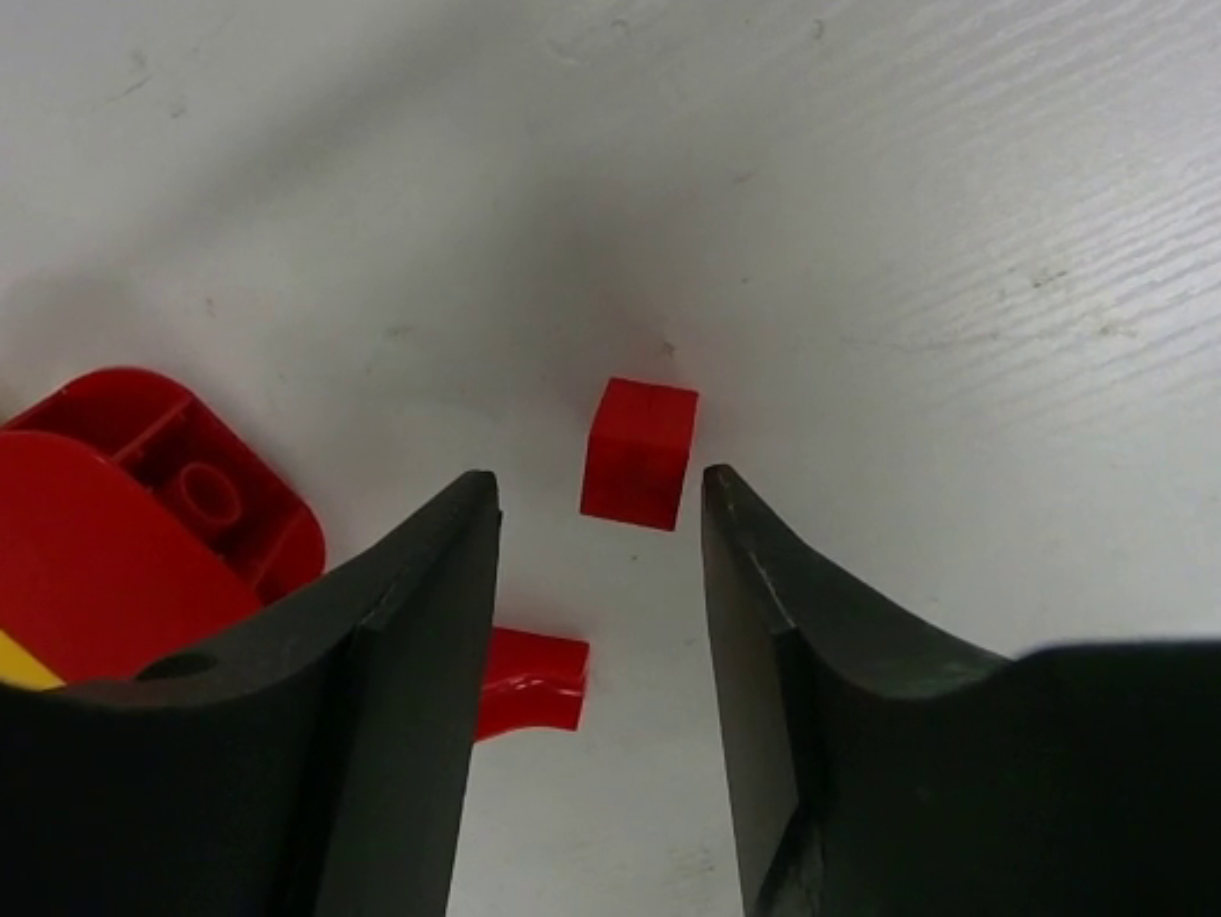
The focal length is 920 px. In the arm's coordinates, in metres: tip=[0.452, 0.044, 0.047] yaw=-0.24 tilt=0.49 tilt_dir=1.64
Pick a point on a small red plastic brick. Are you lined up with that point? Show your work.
Small red plastic brick: pixel (644, 419)
Going straight down, the gripper lands at: (599, 483)
Offset right in the picture ≈ 0.006 m
Offset up in the picture ≈ 0.009 m
Picture right, in the arm's axes = (cos(yaw), sin(yaw)) = (cos(-0.24), sin(-0.24)) = (0.971, -0.238)
Picture up, in the arm's axes = (-sin(yaw), cos(yaw)) = (0.238, 0.971)
Move = offset right × picture right + offset up × picture up = 0.006 × (0.971, -0.238) + 0.009 × (0.238, 0.971) = (0.008, 0.007) m
Target = tip + move = (0.452, 0.044) + (0.008, 0.007) = (0.460, 0.051) m
Distance to move = √(0.008² + 0.007²) = 0.011 m
Lined up (within 0.02 m)? 0.011 < 0.02, so yes
